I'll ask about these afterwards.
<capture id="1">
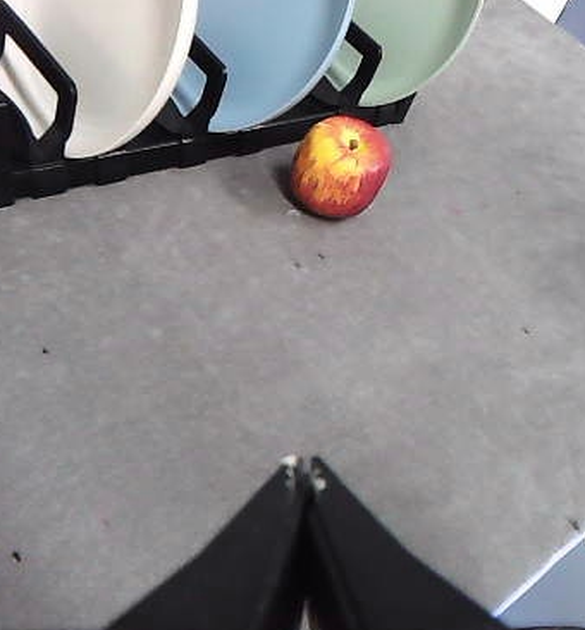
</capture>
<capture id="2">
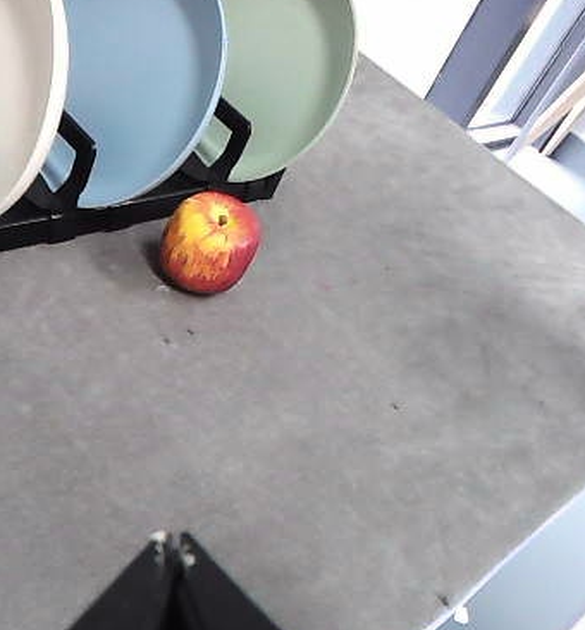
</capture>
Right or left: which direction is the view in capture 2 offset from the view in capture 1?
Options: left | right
right
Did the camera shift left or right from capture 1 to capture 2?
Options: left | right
right
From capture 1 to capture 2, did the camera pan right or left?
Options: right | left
right
